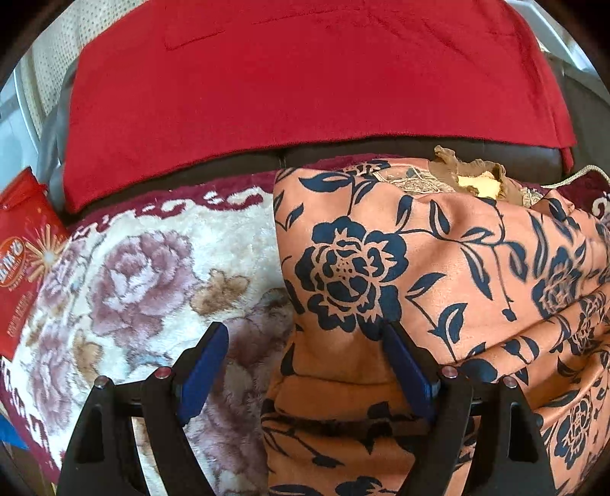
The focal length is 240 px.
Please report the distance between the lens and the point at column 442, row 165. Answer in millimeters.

212 millimeters.

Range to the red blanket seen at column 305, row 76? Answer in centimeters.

Roughly 25.8 centimeters from the viewpoint.

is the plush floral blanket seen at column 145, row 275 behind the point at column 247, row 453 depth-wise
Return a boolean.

True

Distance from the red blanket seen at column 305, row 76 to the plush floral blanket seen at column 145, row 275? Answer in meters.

The distance is about 0.326 meters.

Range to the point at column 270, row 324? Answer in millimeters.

Roughly 162 millimeters from the viewpoint.

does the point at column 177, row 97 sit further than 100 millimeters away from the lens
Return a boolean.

True

